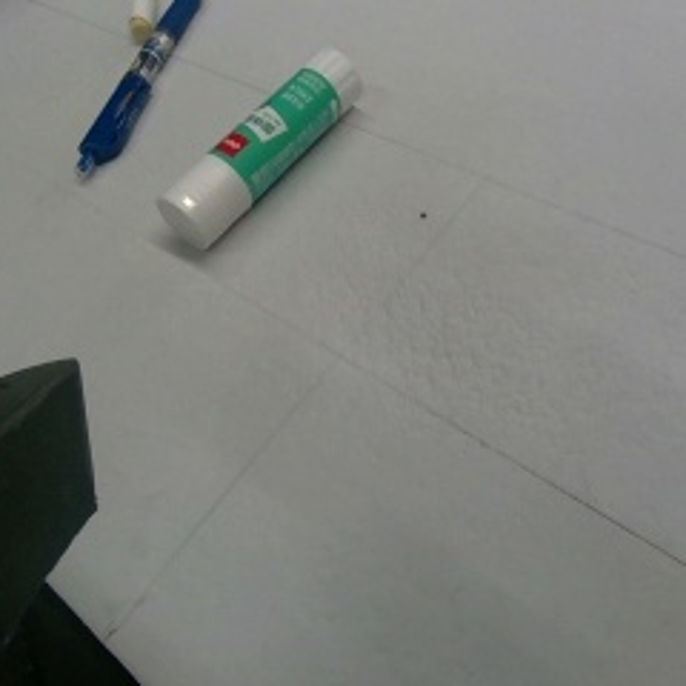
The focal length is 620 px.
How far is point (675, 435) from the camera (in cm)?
17.6
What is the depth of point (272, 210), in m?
0.25
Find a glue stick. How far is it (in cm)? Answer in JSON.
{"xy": [230, 178], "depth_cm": 22.8}
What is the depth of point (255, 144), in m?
0.23
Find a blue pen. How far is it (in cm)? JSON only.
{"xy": [107, 135], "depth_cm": 27.4}
